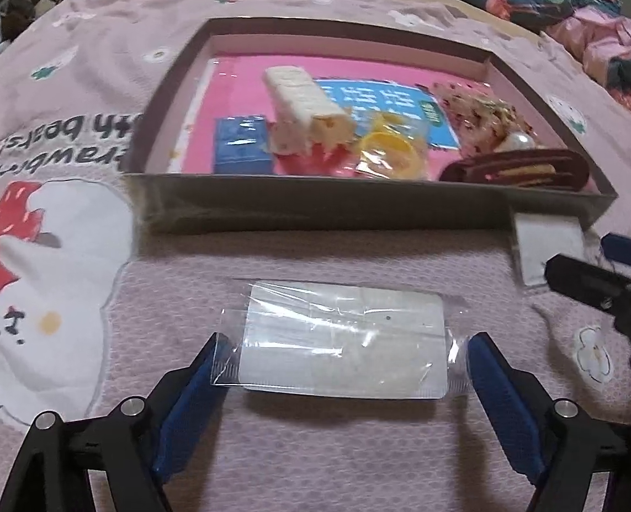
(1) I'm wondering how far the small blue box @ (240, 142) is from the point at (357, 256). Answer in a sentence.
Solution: The estimated distance from the small blue box @ (240, 142) to the point at (357, 256) is 8.1 centimetres.
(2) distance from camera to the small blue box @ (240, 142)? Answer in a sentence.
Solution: From the lens, the small blue box @ (240, 142) is about 16.1 centimetres away.
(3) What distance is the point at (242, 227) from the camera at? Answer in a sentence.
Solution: The estimated depth of the point at (242, 227) from the camera is 15.6 centimetres.
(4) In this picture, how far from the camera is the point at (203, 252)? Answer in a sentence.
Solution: The point at (203, 252) has a depth from the camera of 14.9 centimetres.
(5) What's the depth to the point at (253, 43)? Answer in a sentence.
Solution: From the lens, the point at (253, 43) is about 27.3 centimetres away.
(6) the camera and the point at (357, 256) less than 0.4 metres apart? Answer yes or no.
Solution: yes
